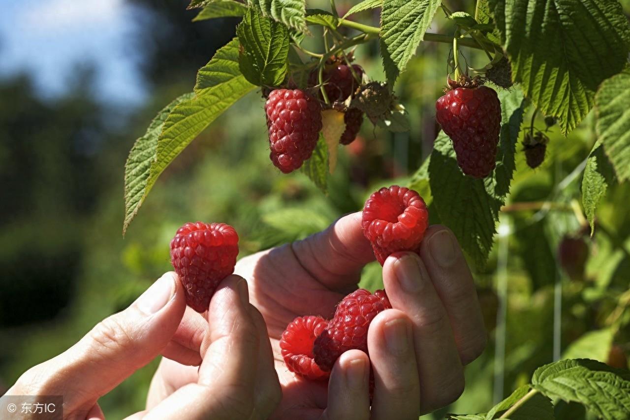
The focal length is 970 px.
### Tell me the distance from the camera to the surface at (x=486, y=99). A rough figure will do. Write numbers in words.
twenty-seven centimetres

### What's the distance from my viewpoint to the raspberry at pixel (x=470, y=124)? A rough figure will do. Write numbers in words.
twenty-seven centimetres

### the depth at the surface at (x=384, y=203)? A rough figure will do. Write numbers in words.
twenty-nine centimetres

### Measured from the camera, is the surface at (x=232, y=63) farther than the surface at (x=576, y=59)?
yes

